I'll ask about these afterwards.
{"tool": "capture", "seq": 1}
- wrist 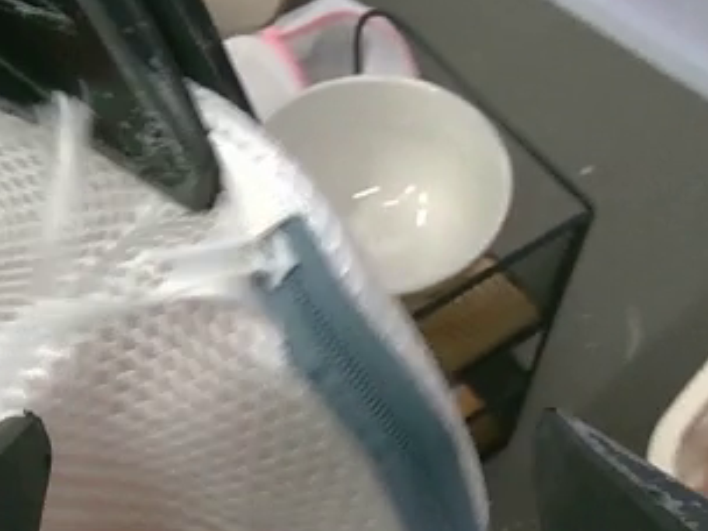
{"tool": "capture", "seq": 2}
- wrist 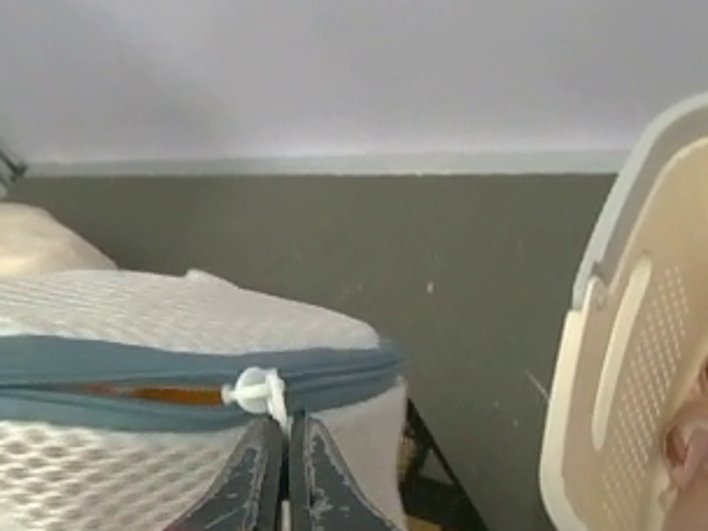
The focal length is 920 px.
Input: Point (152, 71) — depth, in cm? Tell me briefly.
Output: Measured from the camera, point (152, 71) is 87.1 cm away.
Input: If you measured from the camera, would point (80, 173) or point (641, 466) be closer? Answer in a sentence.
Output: Between point (641, 466) and point (80, 173), the nearer to the camera turns out to be point (641, 466).
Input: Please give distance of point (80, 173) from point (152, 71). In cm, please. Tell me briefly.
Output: Between point (80, 173) and point (152, 71), the distance is 20.1 cm.
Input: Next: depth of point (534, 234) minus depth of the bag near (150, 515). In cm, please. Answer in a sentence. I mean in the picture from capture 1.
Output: With the bag near (150, 515) set to zero depth, point (534, 234) sits at 24.3 cm.
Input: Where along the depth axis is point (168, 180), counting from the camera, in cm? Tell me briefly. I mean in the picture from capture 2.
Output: Along the camera's viewing axis, point (168, 180) is 94.6 cm out.
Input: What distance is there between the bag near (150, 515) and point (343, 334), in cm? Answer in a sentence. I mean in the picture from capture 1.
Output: Taking depth into account, the bag near (150, 515) and point (343, 334) are 4.6 cm apart.
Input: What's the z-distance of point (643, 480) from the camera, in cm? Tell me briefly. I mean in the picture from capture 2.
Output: Judging by eye, point (643, 480) is 52.9 cm from the camera.
